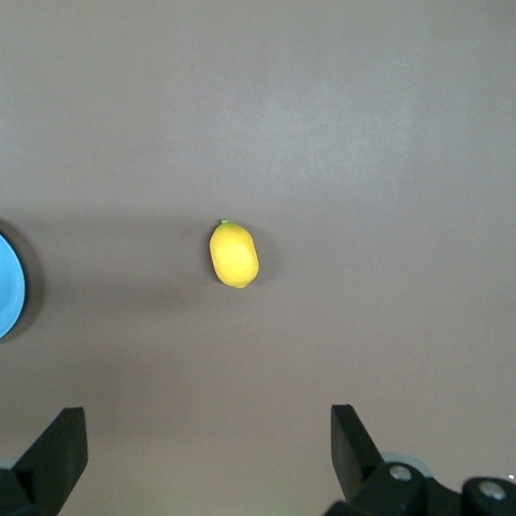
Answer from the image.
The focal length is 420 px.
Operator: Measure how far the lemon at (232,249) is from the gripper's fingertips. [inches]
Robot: 14.8 in
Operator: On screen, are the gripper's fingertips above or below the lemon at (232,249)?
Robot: below
